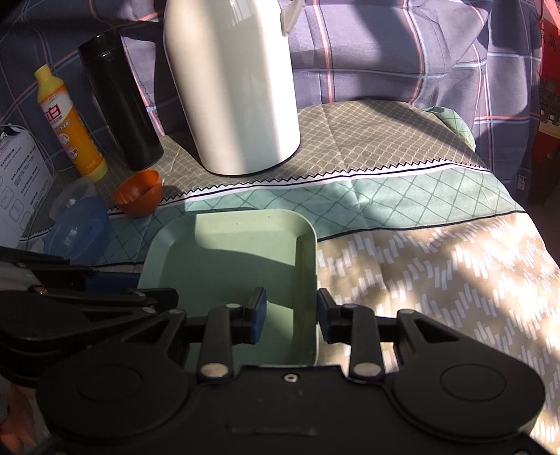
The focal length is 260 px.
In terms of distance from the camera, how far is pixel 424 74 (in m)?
0.334

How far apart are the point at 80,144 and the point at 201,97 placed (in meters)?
0.261

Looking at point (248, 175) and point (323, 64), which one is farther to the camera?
point (323, 64)

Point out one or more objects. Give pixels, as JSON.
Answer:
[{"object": "white box", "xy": [21, 186]}]

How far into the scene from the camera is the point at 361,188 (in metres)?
0.271

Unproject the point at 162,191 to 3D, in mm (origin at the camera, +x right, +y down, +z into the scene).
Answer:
(-165, -51, 309)

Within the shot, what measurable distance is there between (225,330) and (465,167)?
13.53 inches

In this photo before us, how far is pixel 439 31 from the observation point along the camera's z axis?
284 millimetres

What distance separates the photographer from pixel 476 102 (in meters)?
0.379

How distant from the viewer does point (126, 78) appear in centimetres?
26.8

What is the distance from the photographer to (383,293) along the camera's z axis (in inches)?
7.34

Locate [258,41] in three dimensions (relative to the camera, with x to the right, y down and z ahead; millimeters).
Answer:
(-32, -190, 209)

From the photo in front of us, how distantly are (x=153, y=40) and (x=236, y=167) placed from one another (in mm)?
267

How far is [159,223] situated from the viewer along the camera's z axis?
27.4 cm

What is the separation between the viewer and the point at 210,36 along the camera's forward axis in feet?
0.635

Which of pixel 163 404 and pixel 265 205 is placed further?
pixel 265 205

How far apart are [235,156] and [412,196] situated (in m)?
0.208

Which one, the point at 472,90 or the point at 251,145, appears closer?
the point at 251,145
